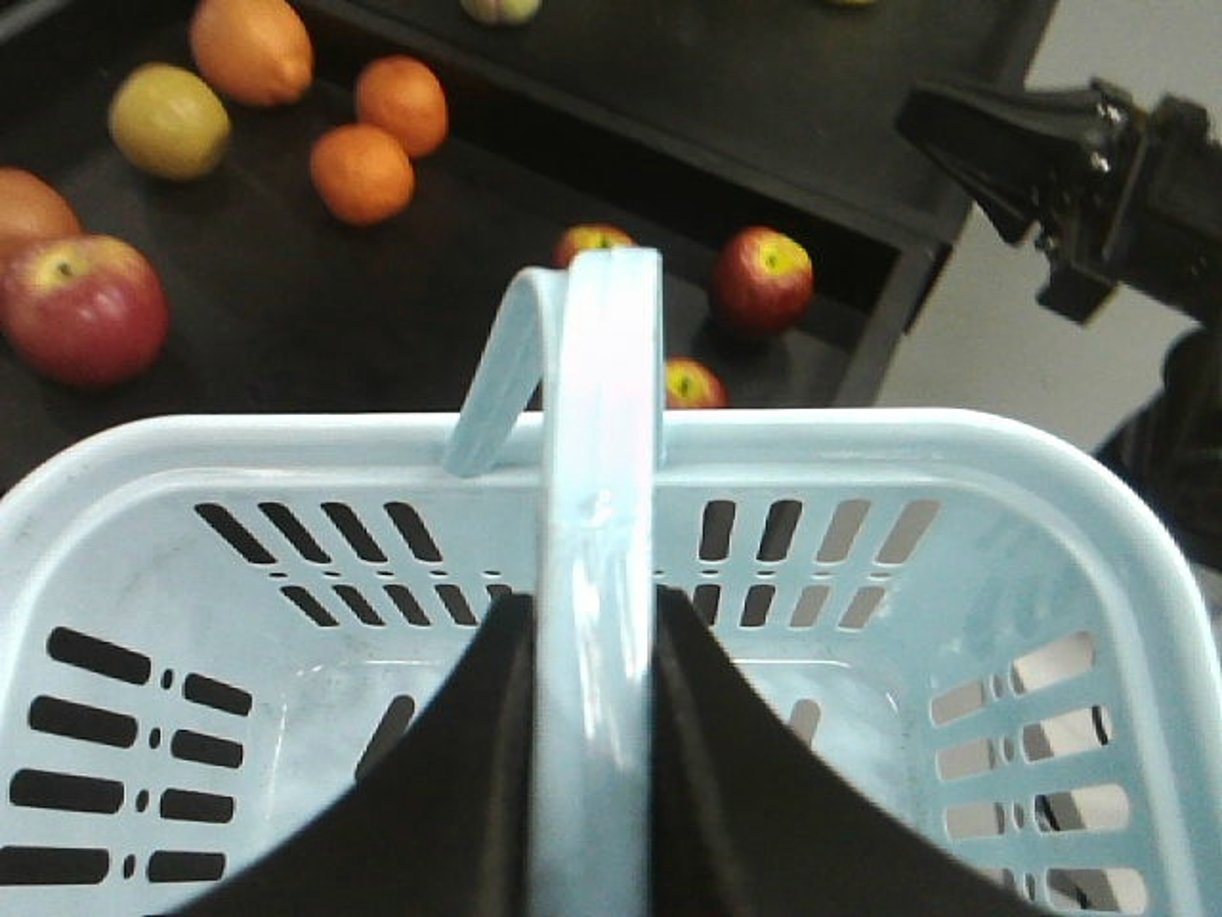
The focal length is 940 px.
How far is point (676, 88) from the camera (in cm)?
88.7
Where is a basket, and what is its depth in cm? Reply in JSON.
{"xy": [239, 597], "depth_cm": 29.1}
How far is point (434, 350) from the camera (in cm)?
67.5
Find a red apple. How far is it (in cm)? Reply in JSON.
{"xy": [83, 300], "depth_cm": 56.7}
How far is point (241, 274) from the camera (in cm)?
69.9
